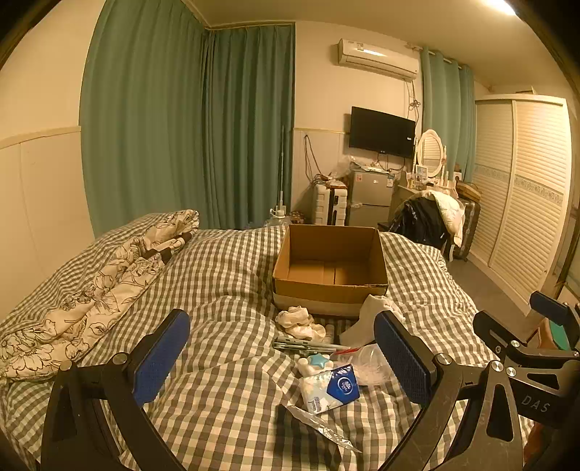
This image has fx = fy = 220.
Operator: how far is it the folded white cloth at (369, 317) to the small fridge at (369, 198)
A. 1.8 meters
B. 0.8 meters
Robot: A. 1.8 meters
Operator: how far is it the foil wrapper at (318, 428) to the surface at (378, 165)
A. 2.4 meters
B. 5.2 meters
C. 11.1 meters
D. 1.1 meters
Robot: A. 2.4 meters
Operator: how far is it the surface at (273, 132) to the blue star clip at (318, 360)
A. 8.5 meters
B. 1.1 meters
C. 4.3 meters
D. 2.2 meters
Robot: D. 2.2 meters
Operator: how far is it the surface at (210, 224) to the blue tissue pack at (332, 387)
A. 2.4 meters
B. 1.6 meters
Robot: A. 2.4 meters
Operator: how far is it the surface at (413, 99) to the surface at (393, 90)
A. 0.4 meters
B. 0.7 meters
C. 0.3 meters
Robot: C. 0.3 meters
